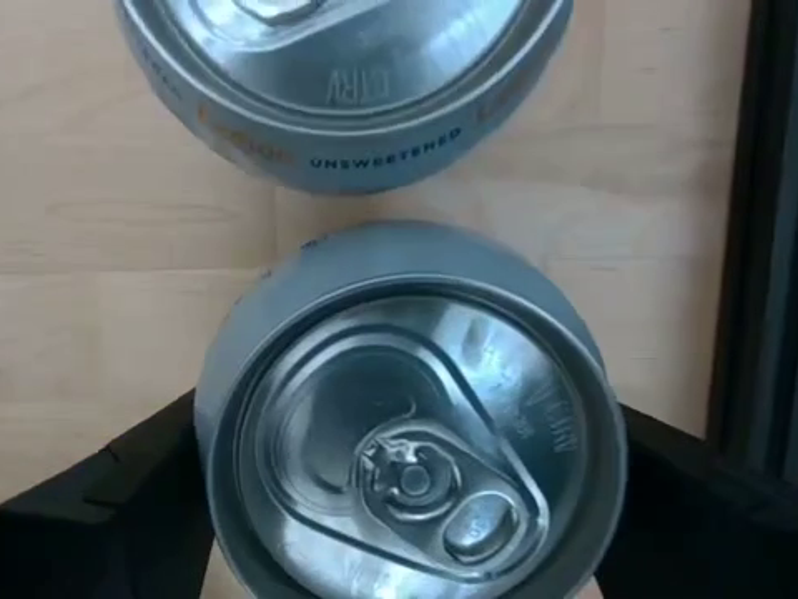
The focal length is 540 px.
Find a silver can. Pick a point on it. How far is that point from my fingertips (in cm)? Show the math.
Where the fingertips would meet: pixel (391, 395), depth ≈ 10.9 cm
Silver can: pixel (409, 416), depth ≈ 7.2 cm
Ahead = object depth - fingertip depth = 7.2 - 10.9 = -3.7 cm
Right of the fingertips ≈ -0.1 cm
Down from the fingertips ≈ -0.3 cm
Total distance = √(ahead² + right² + down²) = √((-3.7)² + (-0.1)² + (-0.3)²) = 3.7 cm
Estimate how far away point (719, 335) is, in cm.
18.7
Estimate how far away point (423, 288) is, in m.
0.071
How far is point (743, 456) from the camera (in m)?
0.186
